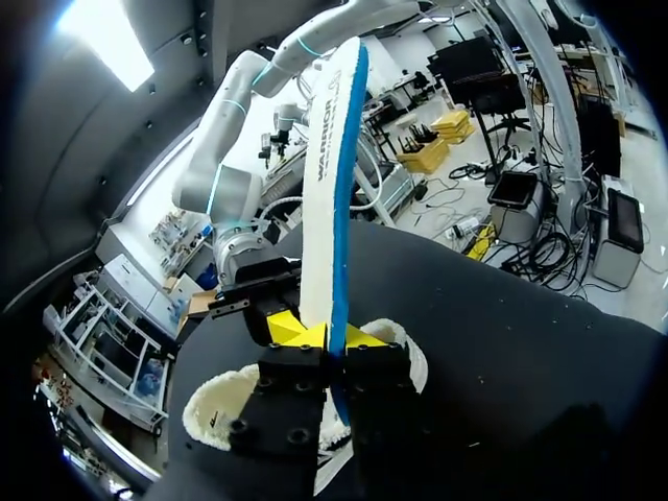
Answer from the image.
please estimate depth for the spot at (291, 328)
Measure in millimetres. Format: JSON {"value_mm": 144}
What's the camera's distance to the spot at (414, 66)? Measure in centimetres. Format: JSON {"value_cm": 438}
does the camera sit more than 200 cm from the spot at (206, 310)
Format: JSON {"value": false}
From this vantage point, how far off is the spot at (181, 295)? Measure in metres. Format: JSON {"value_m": 3.03}
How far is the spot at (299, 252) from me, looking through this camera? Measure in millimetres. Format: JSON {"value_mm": 488}
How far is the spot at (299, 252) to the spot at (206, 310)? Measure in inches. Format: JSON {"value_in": 40}
